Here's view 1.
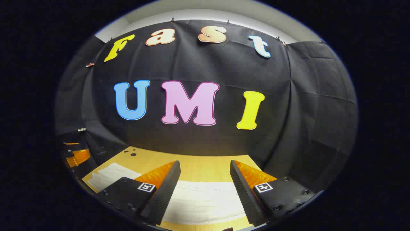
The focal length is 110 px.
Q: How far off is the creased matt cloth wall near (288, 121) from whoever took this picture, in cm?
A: 68.0 centimetres
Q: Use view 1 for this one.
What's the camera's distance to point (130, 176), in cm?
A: 38.0 centimetres
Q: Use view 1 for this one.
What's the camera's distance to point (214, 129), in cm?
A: 68.5 centimetres
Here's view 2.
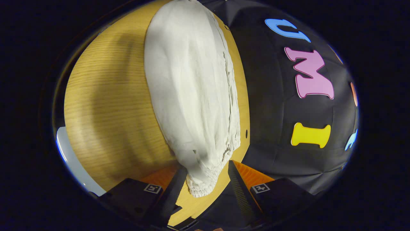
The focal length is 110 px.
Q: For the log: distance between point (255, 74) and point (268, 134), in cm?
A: 46.9 centimetres
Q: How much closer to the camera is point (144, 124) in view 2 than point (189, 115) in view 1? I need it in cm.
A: 52.9 centimetres
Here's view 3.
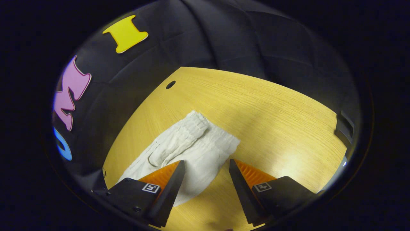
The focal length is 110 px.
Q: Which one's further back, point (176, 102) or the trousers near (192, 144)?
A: point (176, 102)
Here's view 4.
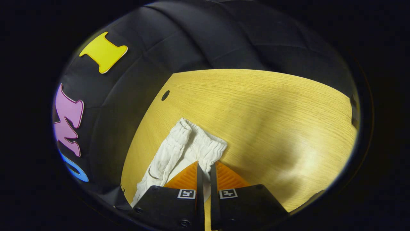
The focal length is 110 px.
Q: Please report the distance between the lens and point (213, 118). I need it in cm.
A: 18.2 centimetres
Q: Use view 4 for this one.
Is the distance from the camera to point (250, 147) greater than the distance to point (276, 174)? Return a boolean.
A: true
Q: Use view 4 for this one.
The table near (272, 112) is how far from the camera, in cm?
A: 12.1 centimetres
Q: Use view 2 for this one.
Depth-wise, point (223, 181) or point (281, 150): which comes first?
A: point (223, 181)
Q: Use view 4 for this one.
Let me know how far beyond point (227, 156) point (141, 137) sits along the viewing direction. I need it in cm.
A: 23.4 centimetres
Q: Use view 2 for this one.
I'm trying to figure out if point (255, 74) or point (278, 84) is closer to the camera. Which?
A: point (278, 84)
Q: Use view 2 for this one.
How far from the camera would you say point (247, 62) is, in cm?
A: 57.0 centimetres
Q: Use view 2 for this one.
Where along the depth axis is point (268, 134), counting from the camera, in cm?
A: 60.7 centimetres
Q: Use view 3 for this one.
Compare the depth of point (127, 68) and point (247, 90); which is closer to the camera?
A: point (247, 90)
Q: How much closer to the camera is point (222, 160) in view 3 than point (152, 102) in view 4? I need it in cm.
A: 36.1 centimetres
